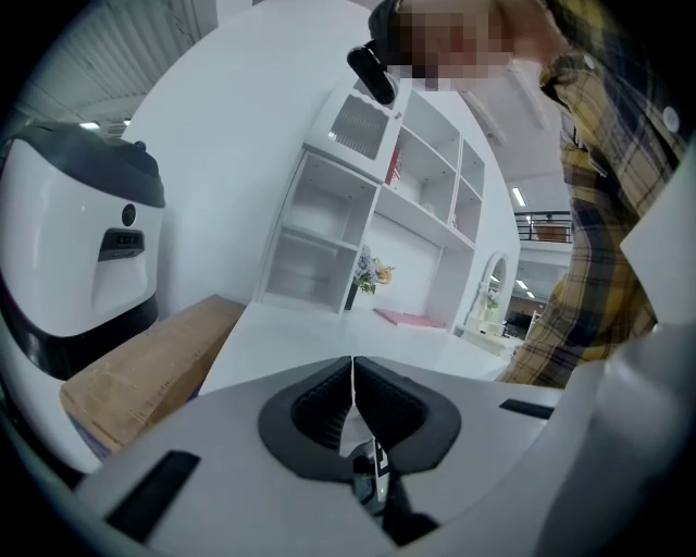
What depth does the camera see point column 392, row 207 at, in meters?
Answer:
0.682 meters
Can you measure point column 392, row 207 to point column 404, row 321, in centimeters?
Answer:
53.1 centimeters
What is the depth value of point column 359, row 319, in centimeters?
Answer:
61.4 centimeters
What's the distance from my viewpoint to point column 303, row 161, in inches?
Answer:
16.9 inches
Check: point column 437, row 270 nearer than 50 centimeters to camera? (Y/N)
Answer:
N
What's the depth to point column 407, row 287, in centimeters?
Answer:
94.1 centimeters
